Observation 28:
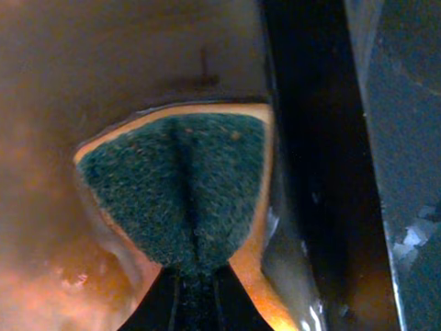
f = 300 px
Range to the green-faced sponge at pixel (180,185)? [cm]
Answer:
7.8 centimetres
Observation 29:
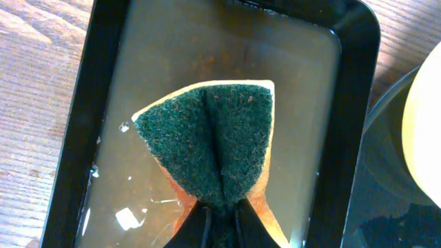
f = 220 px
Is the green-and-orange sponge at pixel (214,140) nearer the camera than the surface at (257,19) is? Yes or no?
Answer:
yes
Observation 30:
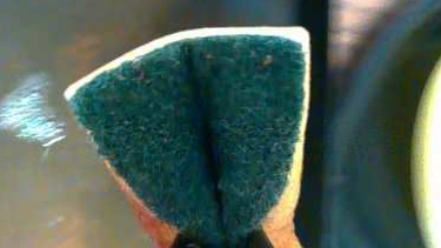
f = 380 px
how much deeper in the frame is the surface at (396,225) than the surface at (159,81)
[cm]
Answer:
13.8 centimetres
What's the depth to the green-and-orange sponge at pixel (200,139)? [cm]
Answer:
8.1 centimetres
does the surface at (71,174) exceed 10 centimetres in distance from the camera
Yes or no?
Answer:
yes
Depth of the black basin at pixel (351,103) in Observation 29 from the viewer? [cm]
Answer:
16.8 centimetres
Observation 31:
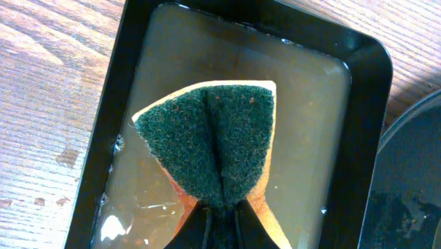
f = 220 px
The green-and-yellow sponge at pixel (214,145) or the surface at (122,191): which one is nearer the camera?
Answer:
the green-and-yellow sponge at pixel (214,145)
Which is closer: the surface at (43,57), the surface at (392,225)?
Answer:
the surface at (43,57)
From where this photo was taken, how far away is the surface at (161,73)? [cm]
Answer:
16.1 centimetres
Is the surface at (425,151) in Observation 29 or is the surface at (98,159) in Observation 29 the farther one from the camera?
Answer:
the surface at (425,151) in Observation 29
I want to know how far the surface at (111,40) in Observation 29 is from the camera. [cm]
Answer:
14.9 centimetres
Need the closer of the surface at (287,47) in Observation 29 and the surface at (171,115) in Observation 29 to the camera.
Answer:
the surface at (171,115) in Observation 29
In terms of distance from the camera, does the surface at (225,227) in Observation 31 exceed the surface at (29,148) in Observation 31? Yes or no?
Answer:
no
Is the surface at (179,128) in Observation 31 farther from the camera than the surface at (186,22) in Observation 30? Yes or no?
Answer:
no
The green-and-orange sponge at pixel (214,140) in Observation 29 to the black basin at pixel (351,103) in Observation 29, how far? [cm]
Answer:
13.4 centimetres
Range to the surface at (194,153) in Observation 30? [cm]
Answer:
8.0 centimetres
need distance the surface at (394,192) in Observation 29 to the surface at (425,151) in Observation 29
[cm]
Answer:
4.4 centimetres
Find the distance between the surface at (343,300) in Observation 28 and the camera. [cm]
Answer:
9.5 centimetres
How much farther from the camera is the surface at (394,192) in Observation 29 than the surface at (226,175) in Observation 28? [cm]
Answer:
12.0 centimetres
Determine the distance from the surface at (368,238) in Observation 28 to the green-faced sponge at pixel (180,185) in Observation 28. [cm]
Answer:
4.9 centimetres
